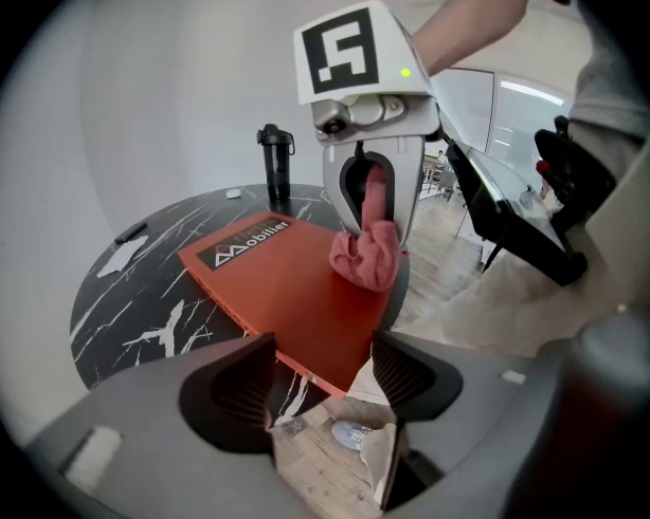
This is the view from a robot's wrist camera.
Of the surface at x=438, y=228 and the surface at x=287, y=186, the shallower in depth is the surface at x=287, y=186.
Of the surface at x=345, y=251 and the surface at x=387, y=181, the shallower in depth is the surface at x=387, y=181.
Of the surface at x=307, y=163 and the surface at x=288, y=397, the shallower in depth is the surface at x=288, y=397.
The real-world distance between the surface at x=307, y=163 and the surface at x=353, y=331 is approximately 107.8cm.
From the viewpoint of this photo, the surface at x=353, y=331 is 11.3cm away.
The 3D distance between the surface at x=288, y=397 and the surface at x=387, y=181 comes to 18.9cm.
A straight line from the surface at x=345, y=251 to the surface at x=438, y=228 would be 263.5cm long.
